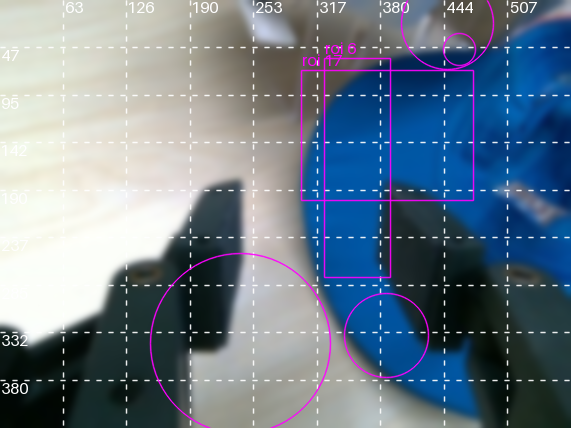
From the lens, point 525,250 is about 167mm away.
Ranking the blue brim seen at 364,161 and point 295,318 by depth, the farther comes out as the blue brim seen at 364,161.
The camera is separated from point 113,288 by 70mm.
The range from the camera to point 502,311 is 62mm.
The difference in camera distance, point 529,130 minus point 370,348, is 52mm.
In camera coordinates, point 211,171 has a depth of 188mm.
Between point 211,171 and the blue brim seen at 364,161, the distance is 75mm.
